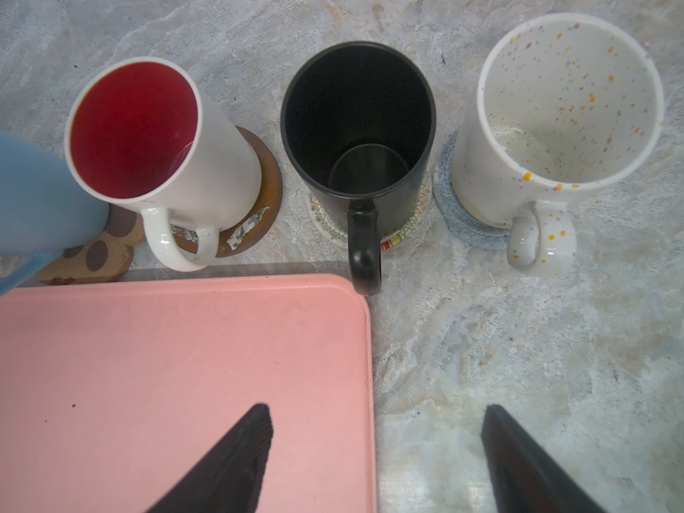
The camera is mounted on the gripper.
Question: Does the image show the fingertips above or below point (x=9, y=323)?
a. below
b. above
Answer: a

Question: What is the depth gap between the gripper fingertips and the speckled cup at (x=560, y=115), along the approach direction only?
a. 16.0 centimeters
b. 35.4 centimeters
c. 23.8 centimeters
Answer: a

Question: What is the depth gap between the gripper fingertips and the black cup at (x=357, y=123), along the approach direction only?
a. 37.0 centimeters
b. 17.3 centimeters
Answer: b

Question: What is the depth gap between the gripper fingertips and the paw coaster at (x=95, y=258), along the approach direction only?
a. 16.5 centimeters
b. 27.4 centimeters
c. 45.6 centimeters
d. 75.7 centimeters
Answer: a

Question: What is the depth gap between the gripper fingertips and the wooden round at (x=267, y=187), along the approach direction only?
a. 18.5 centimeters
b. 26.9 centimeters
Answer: a

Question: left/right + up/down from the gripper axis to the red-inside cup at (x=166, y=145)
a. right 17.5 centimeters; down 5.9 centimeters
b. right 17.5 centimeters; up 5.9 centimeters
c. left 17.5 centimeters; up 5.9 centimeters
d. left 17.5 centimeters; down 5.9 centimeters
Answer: c

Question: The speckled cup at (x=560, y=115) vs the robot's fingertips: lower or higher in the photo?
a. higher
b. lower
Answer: a

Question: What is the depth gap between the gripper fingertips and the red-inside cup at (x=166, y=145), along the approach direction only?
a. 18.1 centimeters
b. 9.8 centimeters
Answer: a

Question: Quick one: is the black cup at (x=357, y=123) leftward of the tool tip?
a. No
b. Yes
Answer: b

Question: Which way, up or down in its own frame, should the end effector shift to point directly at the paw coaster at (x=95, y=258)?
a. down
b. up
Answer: a

